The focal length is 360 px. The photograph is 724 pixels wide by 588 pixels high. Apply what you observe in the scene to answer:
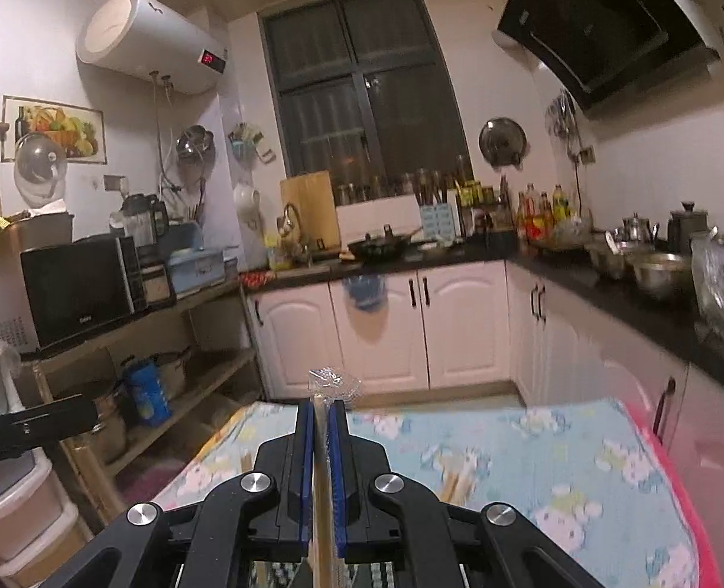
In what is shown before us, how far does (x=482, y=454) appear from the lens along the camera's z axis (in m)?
0.50

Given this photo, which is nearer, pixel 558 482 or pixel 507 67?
pixel 558 482

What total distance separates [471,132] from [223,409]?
2.00 metres

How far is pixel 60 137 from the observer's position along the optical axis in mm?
1013

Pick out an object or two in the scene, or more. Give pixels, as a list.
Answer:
- wrapped chopstick (322, 584)

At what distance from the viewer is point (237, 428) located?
656 millimetres

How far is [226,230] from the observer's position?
1954 mm

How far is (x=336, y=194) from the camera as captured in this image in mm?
2211

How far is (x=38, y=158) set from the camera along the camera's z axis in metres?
0.86

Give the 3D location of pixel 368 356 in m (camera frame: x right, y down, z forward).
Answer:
(0.033, 0.296, 1.729)

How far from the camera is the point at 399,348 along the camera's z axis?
5.586ft

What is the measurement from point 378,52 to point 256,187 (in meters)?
1.24

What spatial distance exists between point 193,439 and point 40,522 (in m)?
0.73

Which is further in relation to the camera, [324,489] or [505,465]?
[505,465]

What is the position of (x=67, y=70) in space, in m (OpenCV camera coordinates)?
(-1.253, -1.057, 0.980)

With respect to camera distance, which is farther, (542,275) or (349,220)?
(349,220)

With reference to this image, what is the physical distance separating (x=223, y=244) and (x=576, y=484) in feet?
6.52

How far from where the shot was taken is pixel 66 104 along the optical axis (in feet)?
3.33
